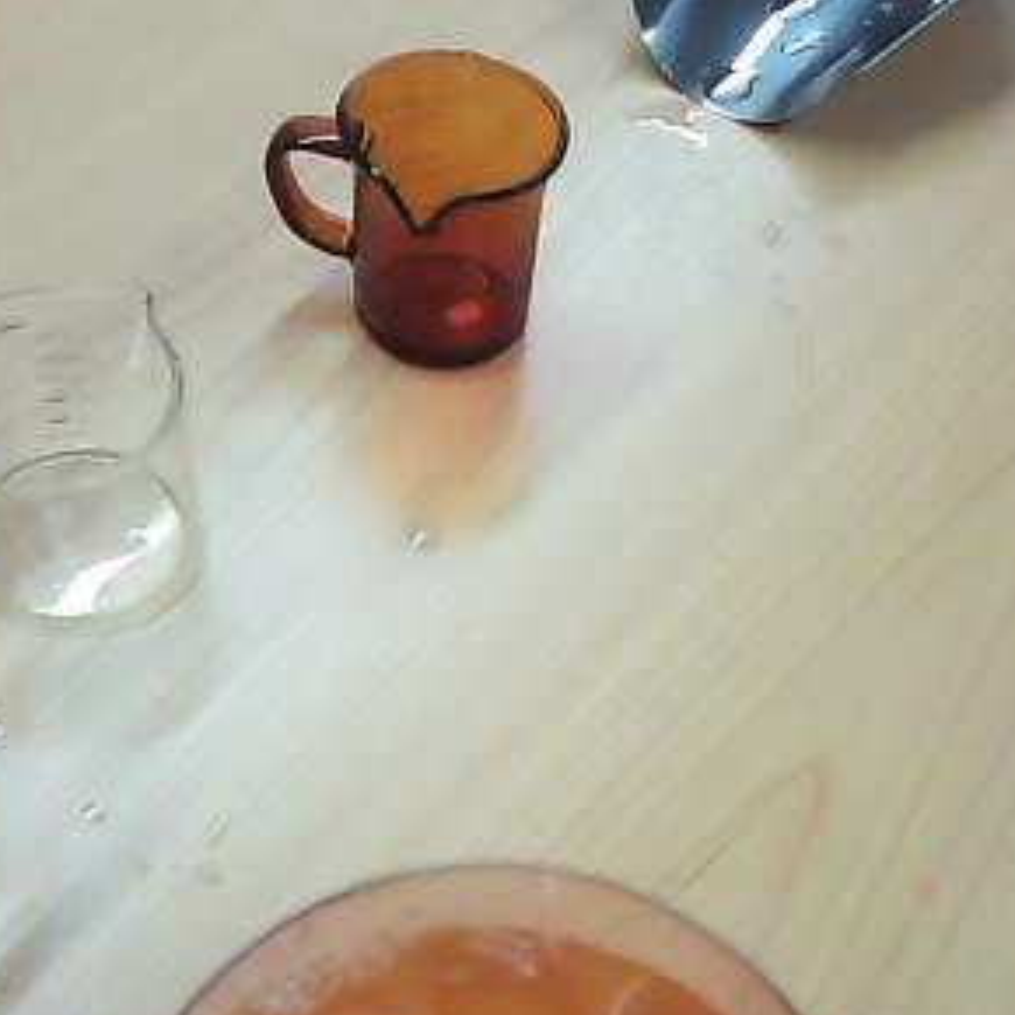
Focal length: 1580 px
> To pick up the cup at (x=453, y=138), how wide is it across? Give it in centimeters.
I'd put it at 7 cm.
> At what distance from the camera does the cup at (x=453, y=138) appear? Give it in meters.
It's about 0.42 m away.
